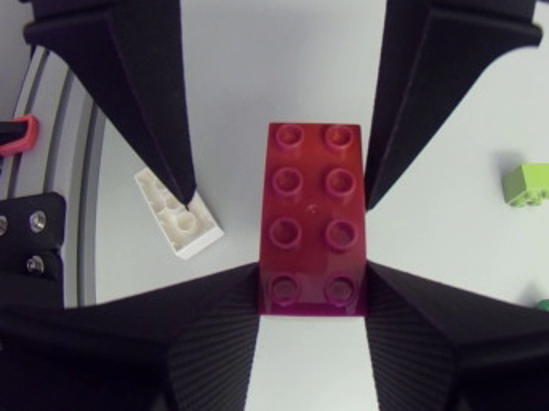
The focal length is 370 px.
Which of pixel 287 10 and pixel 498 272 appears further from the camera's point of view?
pixel 287 10

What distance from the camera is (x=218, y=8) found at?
0.306 metres

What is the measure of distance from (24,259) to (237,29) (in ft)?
0.823

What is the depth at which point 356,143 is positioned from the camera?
120 mm

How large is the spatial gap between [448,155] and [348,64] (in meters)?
0.108

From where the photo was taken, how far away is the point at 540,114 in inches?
9.57

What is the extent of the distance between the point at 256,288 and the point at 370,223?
0.142m

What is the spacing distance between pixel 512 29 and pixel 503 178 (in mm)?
198

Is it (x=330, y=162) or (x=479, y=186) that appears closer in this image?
(x=330, y=162)

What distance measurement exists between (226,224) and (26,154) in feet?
0.546

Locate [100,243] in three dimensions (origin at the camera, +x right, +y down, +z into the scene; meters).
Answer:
(-0.128, 0.030, 0.245)

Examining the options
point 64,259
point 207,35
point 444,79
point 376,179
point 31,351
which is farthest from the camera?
point 207,35

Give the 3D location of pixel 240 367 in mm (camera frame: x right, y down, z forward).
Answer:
(-9, 41, 87)

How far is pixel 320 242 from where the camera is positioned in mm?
111

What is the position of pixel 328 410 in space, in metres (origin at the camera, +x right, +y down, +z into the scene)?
(0.030, 0.127, 0.198)

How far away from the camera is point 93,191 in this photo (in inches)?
9.94

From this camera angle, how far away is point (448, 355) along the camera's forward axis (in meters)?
0.042

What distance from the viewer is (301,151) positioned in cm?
12.0

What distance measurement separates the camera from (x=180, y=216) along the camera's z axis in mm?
222

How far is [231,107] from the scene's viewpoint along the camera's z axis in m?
0.268

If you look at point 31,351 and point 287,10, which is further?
point 287,10

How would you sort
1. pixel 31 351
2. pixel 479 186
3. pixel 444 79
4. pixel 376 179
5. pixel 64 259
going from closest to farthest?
1. pixel 31 351
2. pixel 444 79
3. pixel 376 179
4. pixel 64 259
5. pixel 479 186

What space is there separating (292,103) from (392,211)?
10.9cm
